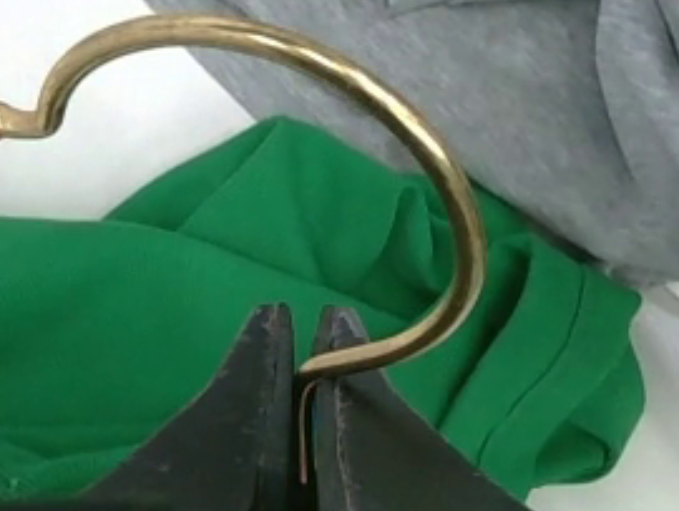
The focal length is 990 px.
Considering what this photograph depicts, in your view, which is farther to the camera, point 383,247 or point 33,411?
point 383,247

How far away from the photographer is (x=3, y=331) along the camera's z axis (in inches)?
10.98

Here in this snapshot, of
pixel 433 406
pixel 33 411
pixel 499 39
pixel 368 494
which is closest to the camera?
pixel 368 494

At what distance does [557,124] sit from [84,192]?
16.8 cm

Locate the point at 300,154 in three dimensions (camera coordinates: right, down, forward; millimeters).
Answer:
(-13, -34, 329)

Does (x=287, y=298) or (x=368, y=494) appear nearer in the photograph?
(x=368, y=494)

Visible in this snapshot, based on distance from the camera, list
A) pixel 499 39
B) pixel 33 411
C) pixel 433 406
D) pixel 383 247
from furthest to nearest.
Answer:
1. pixel 499 39
2. pixel 383 247
3. pixel 433 406
4. pixel 33 411

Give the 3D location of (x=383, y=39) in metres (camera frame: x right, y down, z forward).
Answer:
(0.016, -0.081, 0.363)

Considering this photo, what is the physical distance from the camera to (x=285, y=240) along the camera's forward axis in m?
0.31

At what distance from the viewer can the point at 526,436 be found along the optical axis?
0.31 metres

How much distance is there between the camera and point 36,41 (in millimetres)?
353

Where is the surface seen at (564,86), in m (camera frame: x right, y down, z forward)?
(0.082, -0.062, 0.361)

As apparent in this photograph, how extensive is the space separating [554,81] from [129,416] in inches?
7.64

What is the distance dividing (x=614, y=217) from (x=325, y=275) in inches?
3.80

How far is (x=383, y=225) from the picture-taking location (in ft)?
1.07

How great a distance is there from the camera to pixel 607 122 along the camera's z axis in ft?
1.15

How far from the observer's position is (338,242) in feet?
1.06

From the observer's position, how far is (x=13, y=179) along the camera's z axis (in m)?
0.34

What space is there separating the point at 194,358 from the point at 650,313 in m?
0.18

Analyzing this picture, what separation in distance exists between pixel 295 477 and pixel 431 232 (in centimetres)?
22.7

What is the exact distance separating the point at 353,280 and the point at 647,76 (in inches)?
4.87

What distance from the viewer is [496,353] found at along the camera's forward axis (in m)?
0.31

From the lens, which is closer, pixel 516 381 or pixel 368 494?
pixel 368 494
